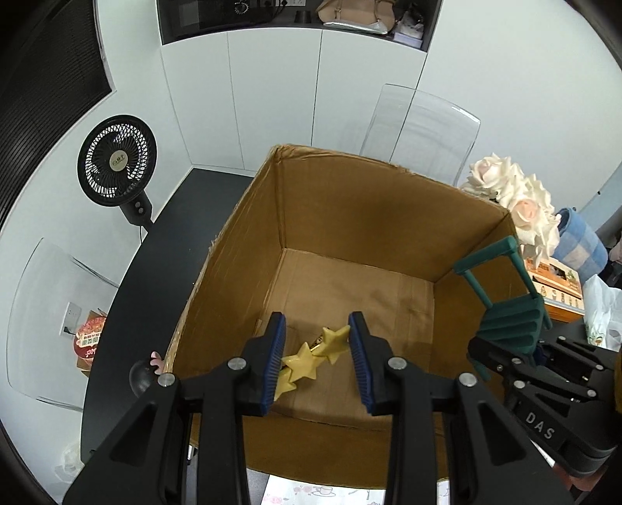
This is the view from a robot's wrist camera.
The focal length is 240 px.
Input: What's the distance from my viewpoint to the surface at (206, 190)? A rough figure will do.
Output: roughly 0.48m
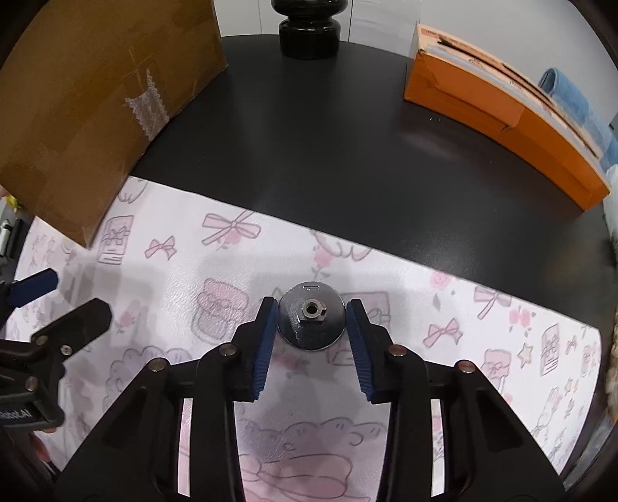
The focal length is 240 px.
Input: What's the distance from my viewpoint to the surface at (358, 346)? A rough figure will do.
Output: roughly 0.09m
